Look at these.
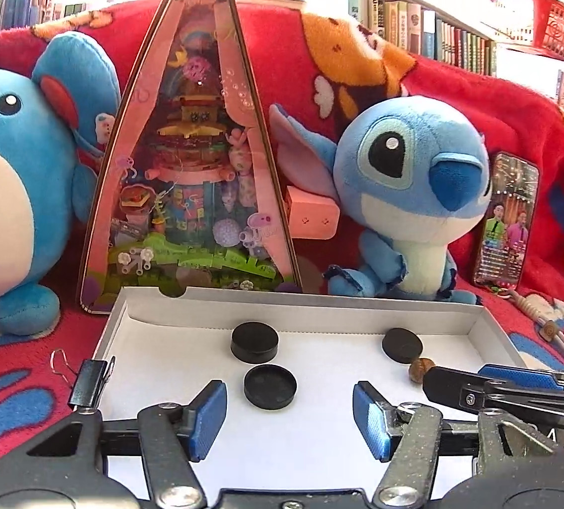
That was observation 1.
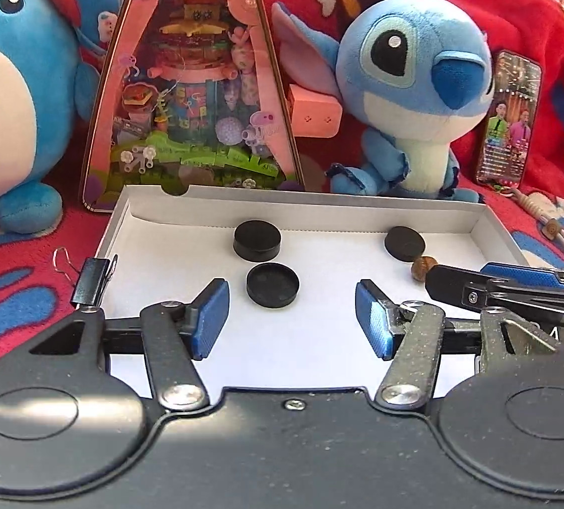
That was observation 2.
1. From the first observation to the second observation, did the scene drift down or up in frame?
up
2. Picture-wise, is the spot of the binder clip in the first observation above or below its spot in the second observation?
below
